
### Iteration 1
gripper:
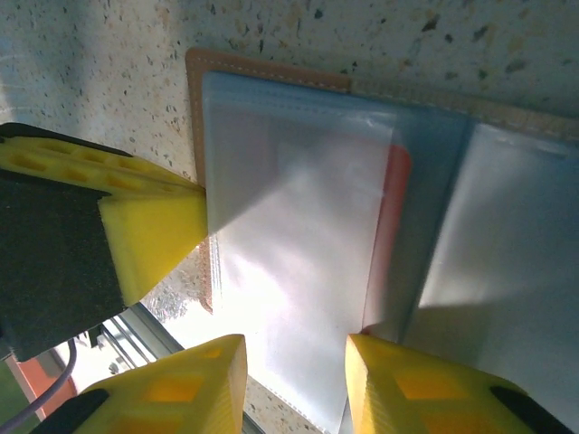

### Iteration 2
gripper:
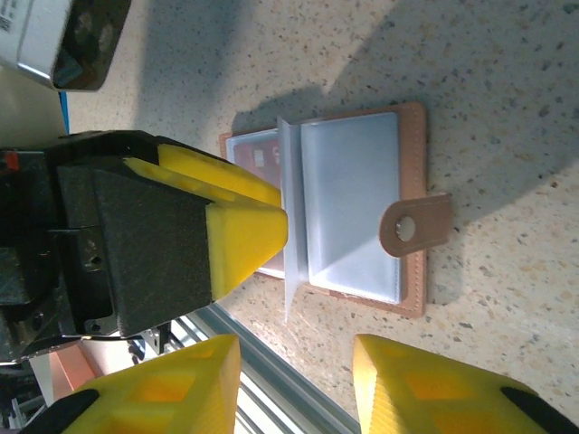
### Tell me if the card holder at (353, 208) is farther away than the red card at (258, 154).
No

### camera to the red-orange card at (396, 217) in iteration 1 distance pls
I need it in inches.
2.9

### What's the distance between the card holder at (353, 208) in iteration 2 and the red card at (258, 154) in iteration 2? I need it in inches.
3.3

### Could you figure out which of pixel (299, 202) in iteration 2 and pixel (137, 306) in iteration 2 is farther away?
pixel (299, 202) in iteration 2

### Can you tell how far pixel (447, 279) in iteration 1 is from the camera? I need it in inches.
2.9

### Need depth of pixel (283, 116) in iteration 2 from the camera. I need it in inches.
8.9

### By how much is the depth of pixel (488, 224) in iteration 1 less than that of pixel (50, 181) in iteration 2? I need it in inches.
1.8

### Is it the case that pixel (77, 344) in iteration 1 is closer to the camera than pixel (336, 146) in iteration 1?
No

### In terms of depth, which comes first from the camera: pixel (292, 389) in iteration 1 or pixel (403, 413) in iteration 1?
pixel (403, 413) in iteration 1

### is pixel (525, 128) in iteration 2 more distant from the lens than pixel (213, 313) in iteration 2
No

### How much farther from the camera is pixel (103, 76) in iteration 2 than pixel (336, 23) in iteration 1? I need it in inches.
2.6

